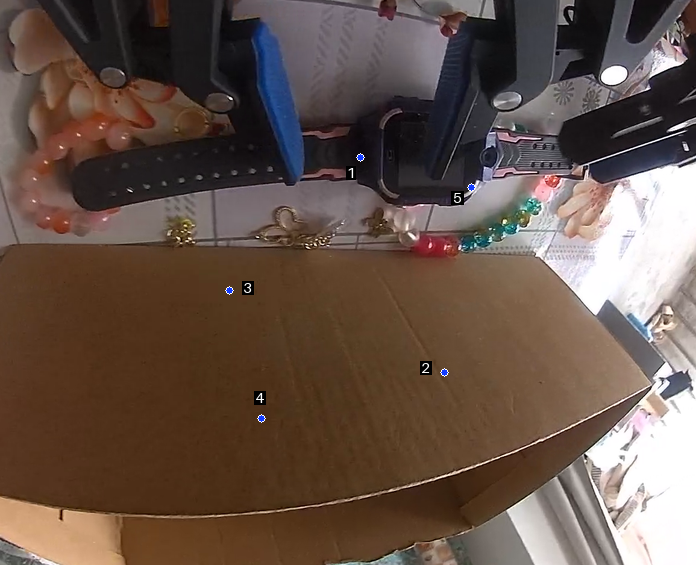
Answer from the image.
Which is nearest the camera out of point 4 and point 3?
Closer: point 4
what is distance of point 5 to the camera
Depth: 13.8 cm.
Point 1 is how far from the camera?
That's 13.3 cm.
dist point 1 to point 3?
Close to 6.9 cm.
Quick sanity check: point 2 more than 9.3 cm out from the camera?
Yes
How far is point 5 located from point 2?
It comes to 7.3 cm.
